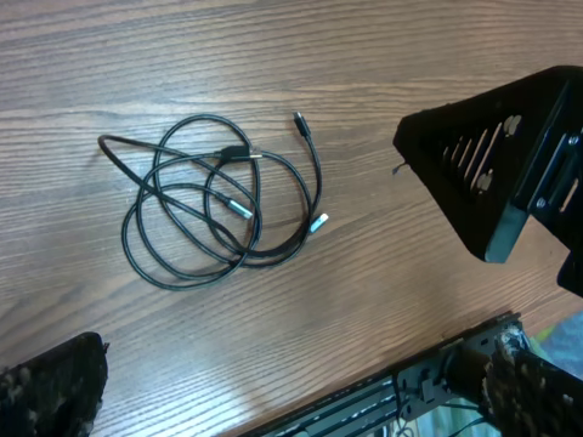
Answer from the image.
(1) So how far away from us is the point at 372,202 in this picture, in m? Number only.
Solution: 0.506
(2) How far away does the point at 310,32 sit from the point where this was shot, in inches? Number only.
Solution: 18.5
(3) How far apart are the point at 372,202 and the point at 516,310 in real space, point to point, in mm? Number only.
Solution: 326
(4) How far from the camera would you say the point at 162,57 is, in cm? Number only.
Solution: 40.2
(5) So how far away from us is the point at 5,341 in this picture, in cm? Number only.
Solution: 34.9
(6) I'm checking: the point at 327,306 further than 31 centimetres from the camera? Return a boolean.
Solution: True
